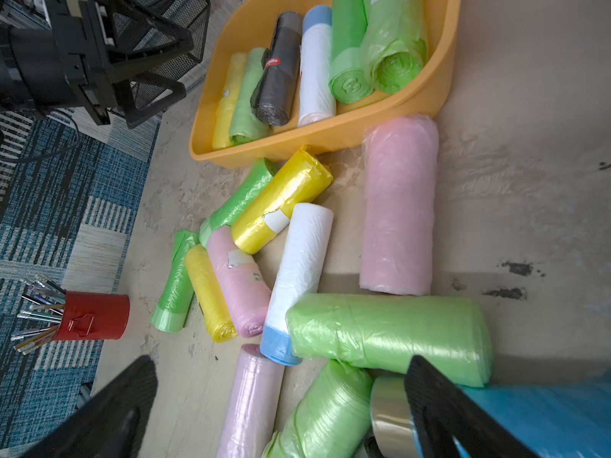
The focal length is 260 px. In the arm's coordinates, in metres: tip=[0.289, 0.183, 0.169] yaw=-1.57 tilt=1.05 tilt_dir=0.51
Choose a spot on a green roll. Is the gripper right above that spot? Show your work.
Green roll: at (369, 331)
Spot straight below the gripper: (390, 361)
Offset right in the image ≈ -0.010 m
Offset up in the image ≈ 0.018 m
Image right, in the arm's axes = (cos(yaw), sin(yaw)) = (cos(-1.57), sin(-1.57)) = (0.001, -1.000)
Image up, in the arm's axes = (-sin(yaw), cos(yaw)) = (1.000, 0.001)
Move = offset right · image right + offset up · image up = -0.010 · (0.001, -1.000) + 0.018 · (1.000, 0.001) = (0.018, 0.010) m
New position = tip + move = (0.289, 0.183) + (0.018, 0.010) = (0.307, 0.193) m
Distance to move = √(0.018² + 0.010²) = 0.021 m
Lined up (within 0.02 m)? 0.021 ≥ 0.02, so no
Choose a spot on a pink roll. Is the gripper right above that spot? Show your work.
Pink roll: at (403, 142)
Spot straight below the gripper: (390, 361)
Offset right in the image ≈ 0.035 m
Offset up in the image ≈ 0.149 m
Image right, in the arm's axes = (cos(yaw), sin(yaw)) = (cos(-1.57), sin(-1.57)) = (0.001, -1.000)
Image up, in the arm's axes = (-sin(yaw), cos(yaw)) = (1.000, 0.001)
Move = offset right · image right + offset up · image up = 0.035 · (0.001, -1.000) + 0.149 · (1.000, 0.001) = (0.149, -0.035) m
New position = tip + move = (0.289, 0.183) + (0.149, -0.035) = (0.438, 0.148) m
Distance to move = √(0.149² + (-0.035)²) = 0.153 m
Lined up (within 0.02 m)? 0.153 ≥ 0.02, so no
